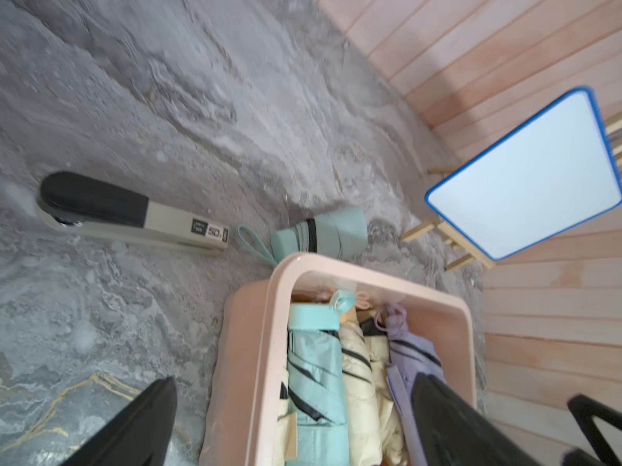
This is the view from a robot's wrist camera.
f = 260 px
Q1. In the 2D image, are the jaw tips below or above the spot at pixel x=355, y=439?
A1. above

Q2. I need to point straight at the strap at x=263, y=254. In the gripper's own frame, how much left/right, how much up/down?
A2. 1.5 inches left / 2.9 inches down

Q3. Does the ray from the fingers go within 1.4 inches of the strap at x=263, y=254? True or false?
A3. false

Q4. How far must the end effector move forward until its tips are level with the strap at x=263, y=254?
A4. about 8.5 inches

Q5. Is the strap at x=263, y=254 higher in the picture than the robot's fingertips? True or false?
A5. true

